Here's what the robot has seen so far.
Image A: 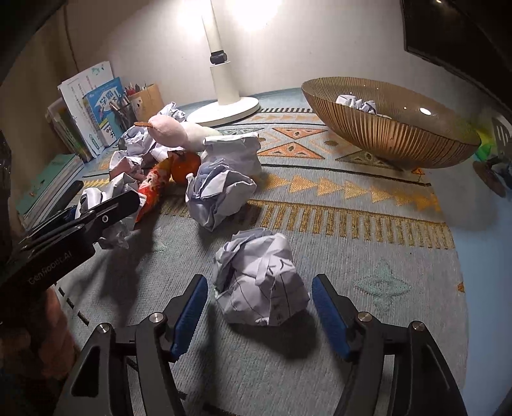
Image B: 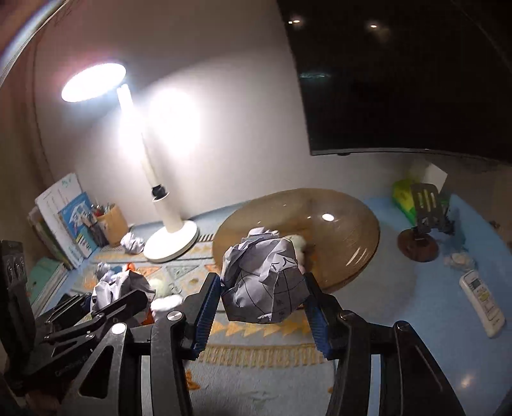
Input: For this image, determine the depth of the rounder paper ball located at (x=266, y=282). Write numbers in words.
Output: Ten centimetres
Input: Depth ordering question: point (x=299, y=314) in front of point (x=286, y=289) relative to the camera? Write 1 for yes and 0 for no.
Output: 0
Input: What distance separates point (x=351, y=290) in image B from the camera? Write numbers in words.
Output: Twenty-six centimetres
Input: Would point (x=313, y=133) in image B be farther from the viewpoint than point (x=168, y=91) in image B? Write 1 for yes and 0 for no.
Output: 0
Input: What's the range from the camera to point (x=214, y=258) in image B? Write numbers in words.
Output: Twenty-nine centimetres
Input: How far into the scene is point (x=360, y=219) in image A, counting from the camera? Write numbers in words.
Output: Fifteen centimetres
